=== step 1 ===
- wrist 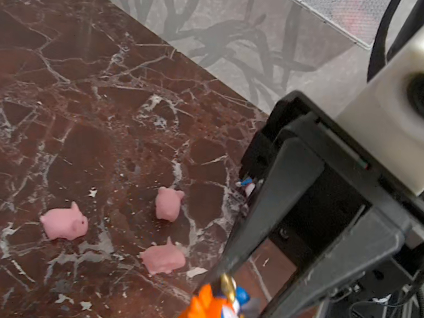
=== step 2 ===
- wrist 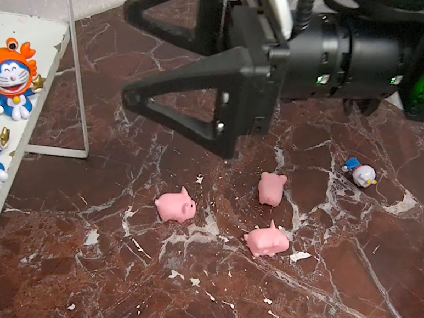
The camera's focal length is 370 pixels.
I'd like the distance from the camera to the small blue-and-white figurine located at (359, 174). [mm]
529 millimeters

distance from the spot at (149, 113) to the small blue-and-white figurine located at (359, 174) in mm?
384 millimeters

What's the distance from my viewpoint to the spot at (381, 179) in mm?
557 millimeters

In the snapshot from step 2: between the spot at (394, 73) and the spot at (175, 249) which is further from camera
the spot at (175, 249)

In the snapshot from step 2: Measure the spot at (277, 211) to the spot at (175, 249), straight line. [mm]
147 millimeters

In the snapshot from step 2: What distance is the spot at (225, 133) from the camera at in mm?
241 millimeters

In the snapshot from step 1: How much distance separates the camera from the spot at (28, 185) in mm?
433 millimeters

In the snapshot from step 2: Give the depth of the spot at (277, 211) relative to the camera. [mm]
479 millimeters

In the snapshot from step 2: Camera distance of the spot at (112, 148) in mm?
508 millimeters

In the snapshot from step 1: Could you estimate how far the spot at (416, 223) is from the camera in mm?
169 millimeters

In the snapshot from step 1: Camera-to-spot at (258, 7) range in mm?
771 millimeters

